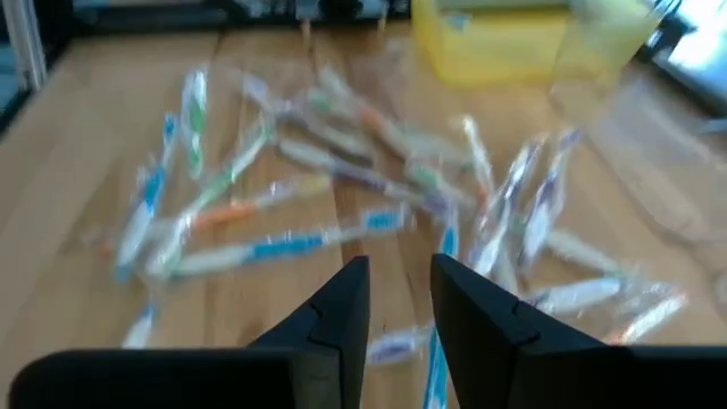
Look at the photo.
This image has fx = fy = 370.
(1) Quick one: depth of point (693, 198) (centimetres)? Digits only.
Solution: 31.9
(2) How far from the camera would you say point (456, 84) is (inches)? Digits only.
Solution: 16.8
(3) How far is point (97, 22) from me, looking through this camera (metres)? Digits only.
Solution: 0.477
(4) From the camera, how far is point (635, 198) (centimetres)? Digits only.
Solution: 31.8
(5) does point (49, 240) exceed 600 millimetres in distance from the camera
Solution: No.
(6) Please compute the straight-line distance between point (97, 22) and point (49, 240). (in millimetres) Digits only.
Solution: 352
